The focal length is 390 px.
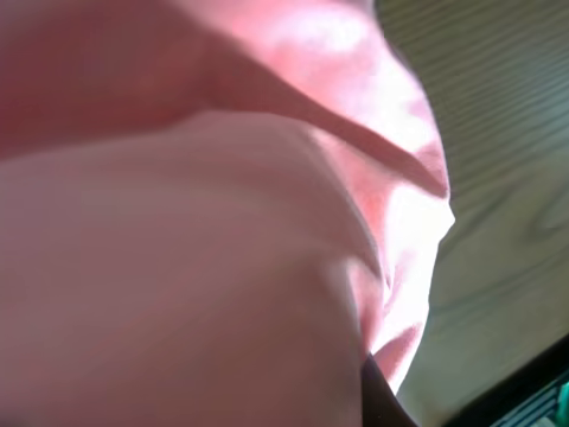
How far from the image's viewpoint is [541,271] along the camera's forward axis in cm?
26.2

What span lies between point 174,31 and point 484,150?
15.5 cm

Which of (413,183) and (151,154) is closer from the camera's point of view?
(151,154)

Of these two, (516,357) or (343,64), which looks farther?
(516,357)

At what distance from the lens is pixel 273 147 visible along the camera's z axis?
0.485ft

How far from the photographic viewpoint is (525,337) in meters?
0.30

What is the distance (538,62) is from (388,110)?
8.8 centimetres

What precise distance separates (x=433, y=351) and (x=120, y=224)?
8.63 inches

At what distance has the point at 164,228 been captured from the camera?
0.13 meters

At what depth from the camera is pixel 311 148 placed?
155mm

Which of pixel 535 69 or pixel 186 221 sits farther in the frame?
pixel 535 69

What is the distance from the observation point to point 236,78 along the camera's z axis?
0.14m

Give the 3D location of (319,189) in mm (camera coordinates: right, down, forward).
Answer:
(15, -10, 157)

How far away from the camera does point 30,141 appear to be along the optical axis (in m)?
0.12

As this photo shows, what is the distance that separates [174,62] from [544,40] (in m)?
0.17

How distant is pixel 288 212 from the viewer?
14.9 cm

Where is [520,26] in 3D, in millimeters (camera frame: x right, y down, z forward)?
(107, -84, 165)

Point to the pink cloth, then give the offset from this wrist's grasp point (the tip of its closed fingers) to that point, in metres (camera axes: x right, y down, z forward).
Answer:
[225, 214], offset (-0.026, -0.034, 0.044)
